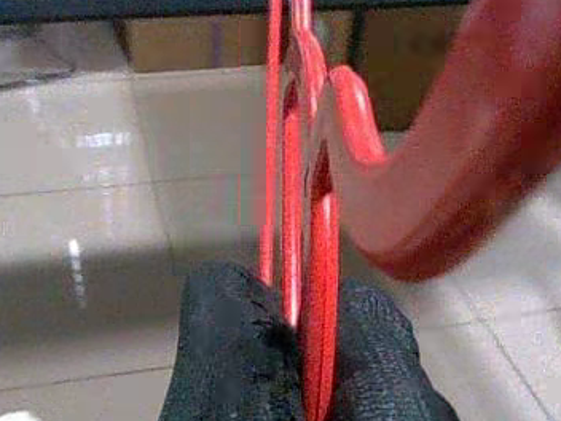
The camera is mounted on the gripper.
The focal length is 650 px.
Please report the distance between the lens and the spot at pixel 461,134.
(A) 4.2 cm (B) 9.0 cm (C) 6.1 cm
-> C
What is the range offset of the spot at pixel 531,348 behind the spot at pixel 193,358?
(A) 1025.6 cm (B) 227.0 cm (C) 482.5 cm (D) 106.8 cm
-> D
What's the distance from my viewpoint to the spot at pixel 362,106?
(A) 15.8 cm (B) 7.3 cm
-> B
